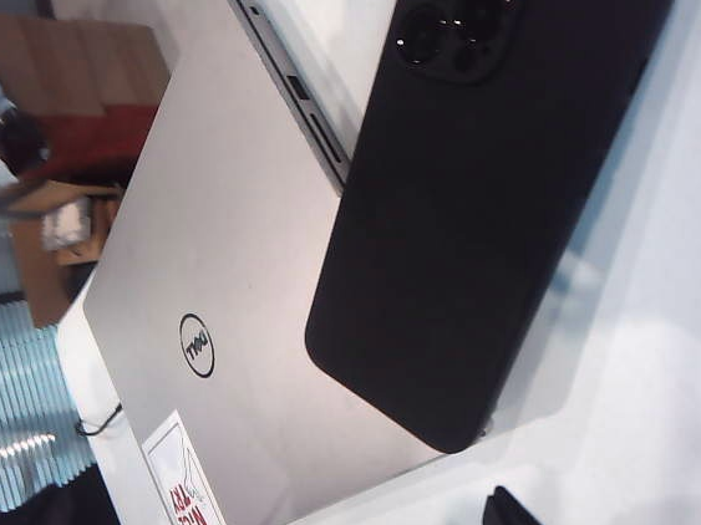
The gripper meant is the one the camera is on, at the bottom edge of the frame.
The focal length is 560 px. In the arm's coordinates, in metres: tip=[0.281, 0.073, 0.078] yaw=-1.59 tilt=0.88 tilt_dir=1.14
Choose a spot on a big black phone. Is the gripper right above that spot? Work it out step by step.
Big black phone: at (504, 88)
Going straight down, the gripper lands at: (609, 350)
Offset right in the picture ≈ -0.033 m
Offset up in the picture ≈ 0.077 m
Picture right, in the arm's axes = (cos(yaw), sin(yaw)) = (cos(-1.59), sin(-1.59)) = (-0.019, -1.000)
Picture up, in the arm's axes = (-sin(yaw), cos(yaw)) = (1.000, -0.019)
Move = offset right · picture right + offset up · picture up = -0.033 · (-0.019, -1.000) + 0.077 · (1.000, -0.019) = (0.078, 0.032) m
Goal = tip + move = (0.281, 0.073) + (0.078, 0.032) = (0.359, 0.105) m
Distance to move = √(0.078² + 0.032²) = 0.084 m
Lined up (within 0.02 m)? 0.084 ≥ 0.02, so no
